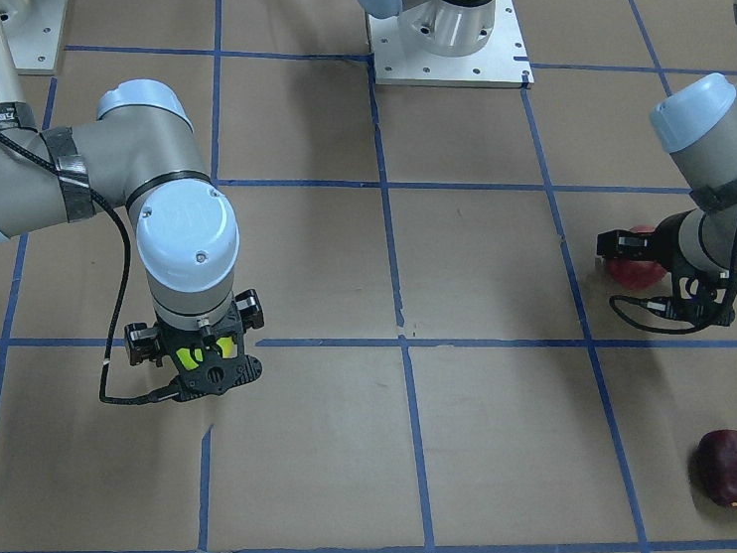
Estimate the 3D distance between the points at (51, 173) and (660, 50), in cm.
105.1
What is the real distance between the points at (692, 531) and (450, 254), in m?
0.413
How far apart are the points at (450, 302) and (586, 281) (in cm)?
18.9
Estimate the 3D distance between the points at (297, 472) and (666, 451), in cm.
43.5
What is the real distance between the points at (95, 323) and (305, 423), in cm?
28.5
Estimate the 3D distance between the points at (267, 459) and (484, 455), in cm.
25.1
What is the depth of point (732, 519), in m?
0.772
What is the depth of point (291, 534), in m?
0.747
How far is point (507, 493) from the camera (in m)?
0.779
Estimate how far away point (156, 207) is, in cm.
51.8
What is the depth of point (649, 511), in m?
0.774
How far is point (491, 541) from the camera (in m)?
0.754
